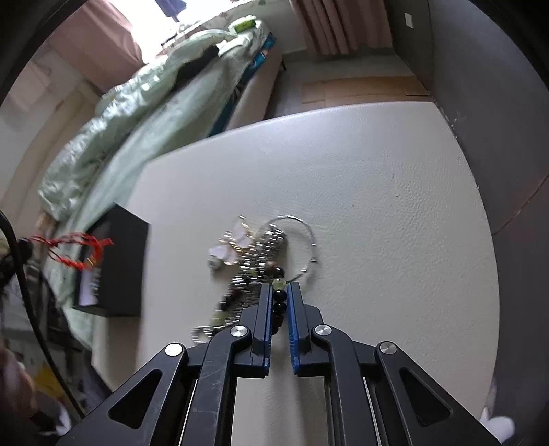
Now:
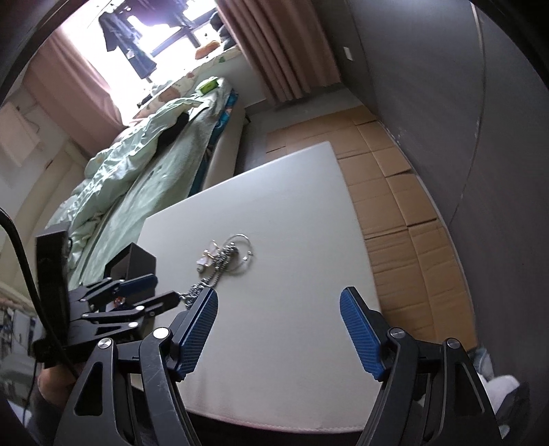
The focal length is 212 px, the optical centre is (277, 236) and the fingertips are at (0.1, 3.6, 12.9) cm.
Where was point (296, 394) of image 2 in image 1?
out of view
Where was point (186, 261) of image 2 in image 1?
[192, 242]
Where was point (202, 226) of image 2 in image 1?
[224, 185]
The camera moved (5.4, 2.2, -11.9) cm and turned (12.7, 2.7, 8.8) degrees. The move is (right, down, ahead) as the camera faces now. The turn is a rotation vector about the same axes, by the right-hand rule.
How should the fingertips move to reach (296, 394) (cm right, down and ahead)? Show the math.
Same point in image 1: out of view, so can't triangulate
Estimated depth ≈ 14.6 cm
Right of the camera ≈ 1.7 cm
Down from the camera ≈ 13.7 cm
From the fingertips = (right, down, depth) − fingertips = (1.7, 13.7, 14.6) − (0.1, 3.6, 12.9) = (1.6, 10.1, 1.7) cm
Is that point where the fingertips would close? no
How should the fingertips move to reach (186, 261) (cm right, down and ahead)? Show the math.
Same point in image 1: (192, 242)
Lens distortion: small
Without the rotation = (192, 242) rotated by (-12.7, -2.7, -8.8) degrees = (182, 305)
Parallax in y = 305 − 261 = 44 px
Pixels from centre = 305 − 236 = 69 px
Depth = (focal length × move down − pixels from centre × move ahead) / parallax = (212 × 2.2 − 69 × (-11.9)) / 44 = (466.4 − (-821.1)) / 44 = 1287.5 / 44 = 29.3 cm
Right of the camera ≈ -13.5 cm
Down from the camera ≈ 3.7 cm
From the fingertips = (right, down, depth) − fingertips = (-13.5, 3.7, 29.3) − (0.1, 3.6, 12.9) = (-13.6, 0.1, 16.4) cm
Is that point where the fingertips would close? no
